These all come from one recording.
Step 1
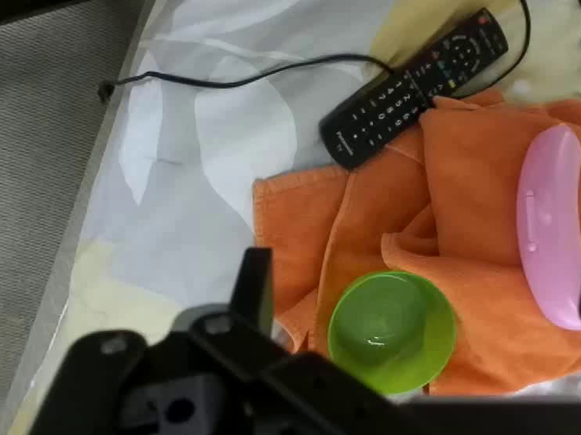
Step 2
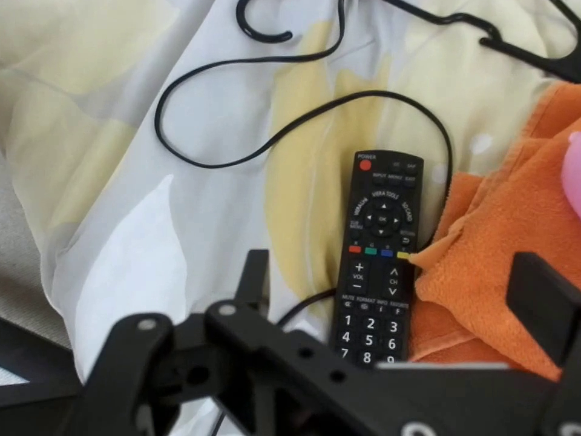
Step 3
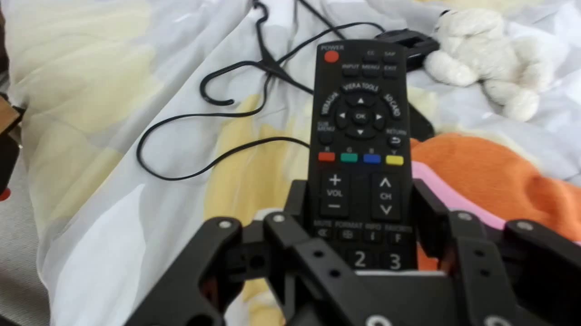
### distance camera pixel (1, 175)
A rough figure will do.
Approximately 14 inches

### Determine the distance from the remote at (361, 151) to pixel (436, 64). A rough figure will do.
Approximately 16 inches

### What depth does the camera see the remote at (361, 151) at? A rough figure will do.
Approximately 6 inches

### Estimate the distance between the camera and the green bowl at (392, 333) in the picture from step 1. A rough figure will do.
Approximately 23 inches

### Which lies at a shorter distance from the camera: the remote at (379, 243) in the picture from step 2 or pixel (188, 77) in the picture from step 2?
The remote at (379, 243) in the picture from step 2

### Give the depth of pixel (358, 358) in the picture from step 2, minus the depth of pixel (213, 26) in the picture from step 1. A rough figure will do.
-9 inches

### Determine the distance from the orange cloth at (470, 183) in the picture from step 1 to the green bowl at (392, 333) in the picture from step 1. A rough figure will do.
Approximately 7 inches

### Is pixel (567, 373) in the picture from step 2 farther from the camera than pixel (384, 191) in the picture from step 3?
No

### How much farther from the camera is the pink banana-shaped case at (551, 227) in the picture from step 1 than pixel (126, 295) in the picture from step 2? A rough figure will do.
6 inches

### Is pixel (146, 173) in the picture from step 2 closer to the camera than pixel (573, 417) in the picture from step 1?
No

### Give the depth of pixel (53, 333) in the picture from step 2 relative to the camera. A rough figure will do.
Approximately 41 inches

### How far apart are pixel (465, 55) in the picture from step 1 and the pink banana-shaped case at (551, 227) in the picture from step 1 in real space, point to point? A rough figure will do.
Approximately 7 inches

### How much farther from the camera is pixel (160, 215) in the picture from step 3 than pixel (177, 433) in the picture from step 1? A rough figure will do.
9 inches

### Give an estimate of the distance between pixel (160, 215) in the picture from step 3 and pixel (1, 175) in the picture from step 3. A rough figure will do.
Approximately 7 inches

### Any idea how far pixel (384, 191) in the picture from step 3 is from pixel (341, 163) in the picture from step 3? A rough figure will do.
Approximately 1 inch

